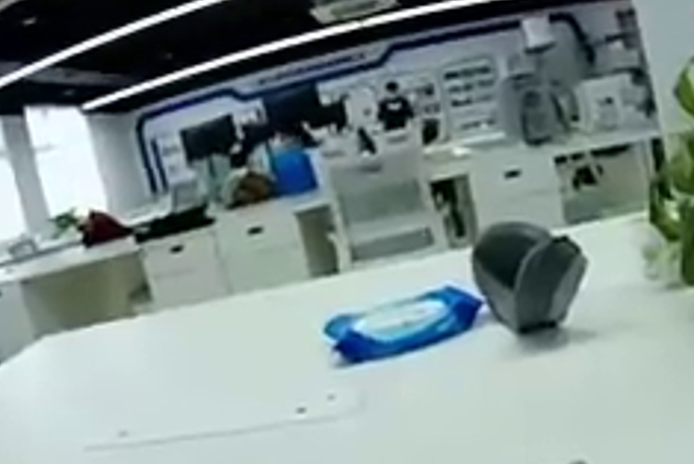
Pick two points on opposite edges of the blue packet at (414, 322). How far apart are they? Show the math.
Actual span: about 17.9 cm
Edge pixels: (335, 344), (483, 304)
Span in pixels = sqrt((483 - 335)^2 + (344 - 304)^2) = 153 px
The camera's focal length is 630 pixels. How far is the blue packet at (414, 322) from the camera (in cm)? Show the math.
Depth = focal length * actual span / span in pixels = 630 * 17.9 / 153 = 73.7 cm
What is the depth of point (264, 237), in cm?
296.8
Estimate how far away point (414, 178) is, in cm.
284.7
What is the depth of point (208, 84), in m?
5.954
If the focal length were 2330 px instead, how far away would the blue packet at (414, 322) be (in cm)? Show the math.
Depth = focal length * actual span / span in pixels = 2330 * 17.9 / 153 = 272.6 cm
